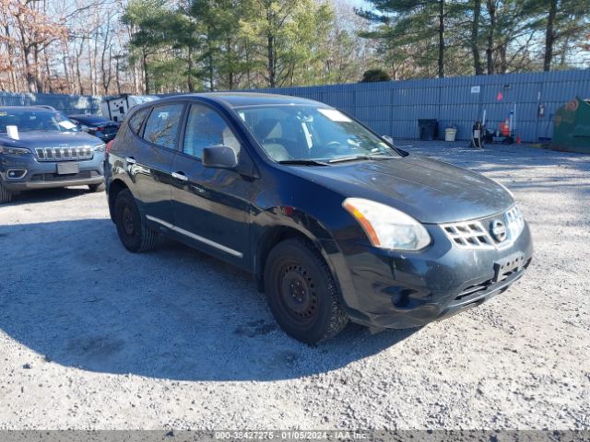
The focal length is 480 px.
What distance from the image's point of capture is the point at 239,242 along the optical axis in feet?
12.1

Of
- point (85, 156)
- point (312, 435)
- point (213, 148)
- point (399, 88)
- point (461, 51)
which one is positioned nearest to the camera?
point (312, 435)

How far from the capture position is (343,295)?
2945 millimetres

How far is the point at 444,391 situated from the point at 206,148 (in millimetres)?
2317

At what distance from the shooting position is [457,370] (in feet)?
9.86

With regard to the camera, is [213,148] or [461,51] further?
[461,51]

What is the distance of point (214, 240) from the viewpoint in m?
3.98

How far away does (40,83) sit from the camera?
126 ft

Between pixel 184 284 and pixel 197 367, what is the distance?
151cm

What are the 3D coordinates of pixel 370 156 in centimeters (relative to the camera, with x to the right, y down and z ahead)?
(64, -55, 404)

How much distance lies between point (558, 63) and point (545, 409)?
32.0 meters

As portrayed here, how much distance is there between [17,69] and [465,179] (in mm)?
49542

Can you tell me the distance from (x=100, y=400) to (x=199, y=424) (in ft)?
2.17

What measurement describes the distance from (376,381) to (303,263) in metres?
0.86

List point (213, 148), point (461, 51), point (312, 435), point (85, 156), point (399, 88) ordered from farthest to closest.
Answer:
point (461, 51), point (399, 88), point (85, 156), point (213, 148), point (312, 435)

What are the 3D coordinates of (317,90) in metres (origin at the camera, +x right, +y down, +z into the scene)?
(1.11, -6.40, 23.33)

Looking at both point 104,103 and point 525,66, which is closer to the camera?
point 104,103

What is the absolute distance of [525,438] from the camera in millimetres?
2398

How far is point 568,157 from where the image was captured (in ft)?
42.4

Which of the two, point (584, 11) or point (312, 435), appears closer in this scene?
point (312, 435)

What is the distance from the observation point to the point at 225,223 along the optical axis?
3.80 m

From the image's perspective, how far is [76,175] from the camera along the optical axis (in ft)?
27.5

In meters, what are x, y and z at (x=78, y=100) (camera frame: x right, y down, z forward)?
(-13.84, -7.70, 30.44)
